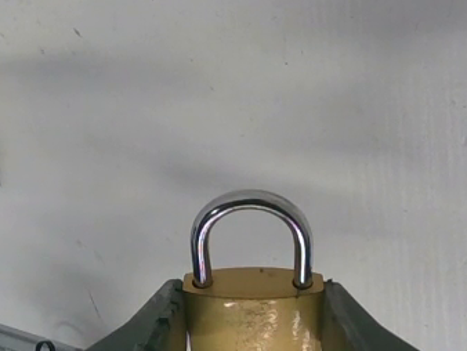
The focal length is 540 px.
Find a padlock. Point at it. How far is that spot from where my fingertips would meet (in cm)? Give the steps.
Where the fingertips would meet: pixel (256, 294), depth ≈ 14.9 cm
Padlock: pixel (252, 317), depth ≈ 13.7 cm
Ahead = object depth - fingertip depth = 13.7 - 14.9 = -1.2 cm
Right of the fingertips ≈ -0.1 cm
Down from the fingertips ≈ 0.4 cm
Total distance = √(ahead² + right² + down²) = √((-1.2)² + (-0.1)² + 0.4²) = 1.3 cm
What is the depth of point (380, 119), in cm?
24.0
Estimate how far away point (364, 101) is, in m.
0.239
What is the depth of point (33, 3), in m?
0.305
